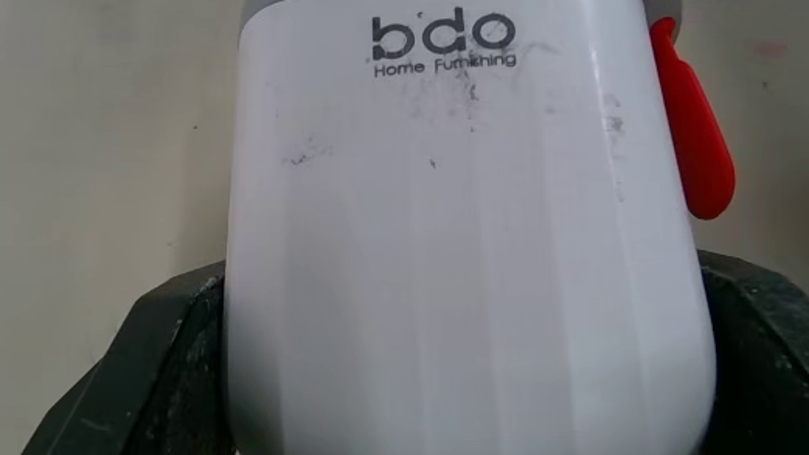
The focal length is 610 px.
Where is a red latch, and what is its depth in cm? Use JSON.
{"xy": [697, 140], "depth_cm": 9.4}
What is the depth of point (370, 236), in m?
0.074
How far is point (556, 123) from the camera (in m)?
0.077
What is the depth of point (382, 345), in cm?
6.9
